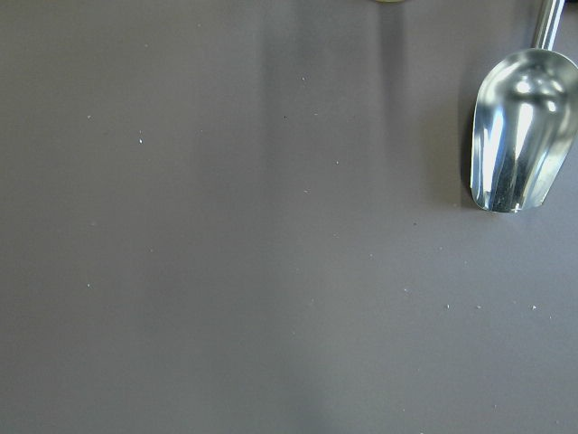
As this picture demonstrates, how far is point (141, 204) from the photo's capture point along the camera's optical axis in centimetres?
42.2

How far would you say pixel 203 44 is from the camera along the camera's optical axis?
0.436 metres

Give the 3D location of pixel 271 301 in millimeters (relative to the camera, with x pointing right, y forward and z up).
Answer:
(-18, 407, -84)

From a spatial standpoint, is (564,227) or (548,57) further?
(564,227)

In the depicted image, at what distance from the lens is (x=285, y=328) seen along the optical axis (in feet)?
1.327

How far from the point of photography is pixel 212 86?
431mm

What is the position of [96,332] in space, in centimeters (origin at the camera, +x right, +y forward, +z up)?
(-19.1, 41.2, -11.5)

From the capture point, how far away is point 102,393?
406 millimetres

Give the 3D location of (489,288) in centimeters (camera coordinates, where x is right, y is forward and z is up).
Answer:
(19.2, 40.0, -7.0)

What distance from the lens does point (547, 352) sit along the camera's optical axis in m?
0.393

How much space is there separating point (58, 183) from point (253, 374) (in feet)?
0.906

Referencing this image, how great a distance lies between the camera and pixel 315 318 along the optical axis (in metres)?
0.404

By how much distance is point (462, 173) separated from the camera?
0.412 meters

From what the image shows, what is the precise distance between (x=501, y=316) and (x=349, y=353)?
15.0cm

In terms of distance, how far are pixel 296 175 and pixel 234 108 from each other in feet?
0.310

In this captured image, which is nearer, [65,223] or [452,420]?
[452,420]

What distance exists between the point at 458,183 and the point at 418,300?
12.2cm

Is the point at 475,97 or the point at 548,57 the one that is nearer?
the point at 548,57

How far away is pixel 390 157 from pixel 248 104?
15.3 cm

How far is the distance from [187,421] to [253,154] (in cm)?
26.8

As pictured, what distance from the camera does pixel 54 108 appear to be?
43.5 cm
